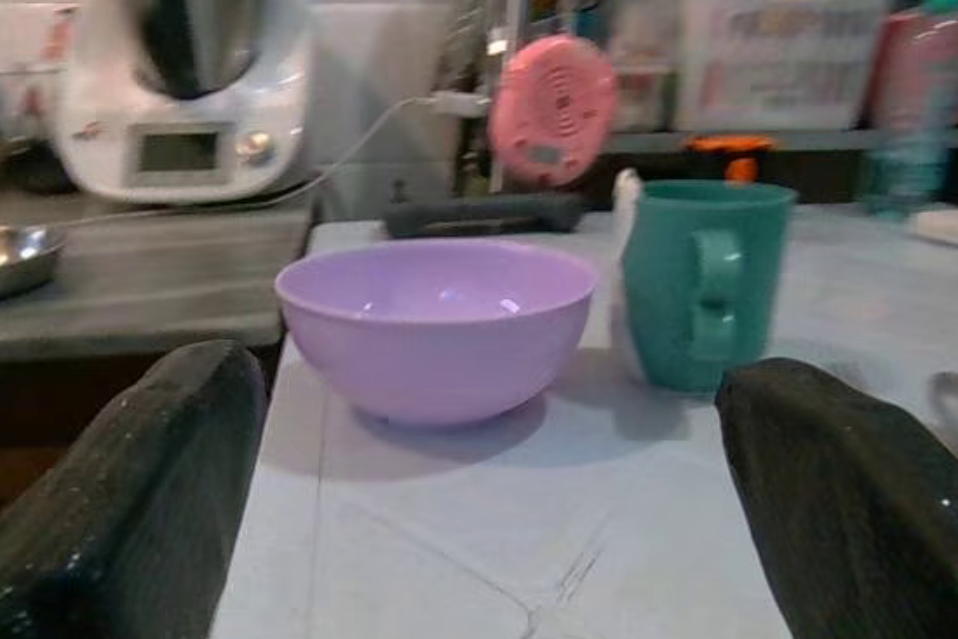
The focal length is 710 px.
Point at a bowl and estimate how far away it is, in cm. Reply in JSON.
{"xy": [436, 328], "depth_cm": 26.8}
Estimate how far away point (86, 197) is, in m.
0.951
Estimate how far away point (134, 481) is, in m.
0.064
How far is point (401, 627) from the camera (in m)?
0.212
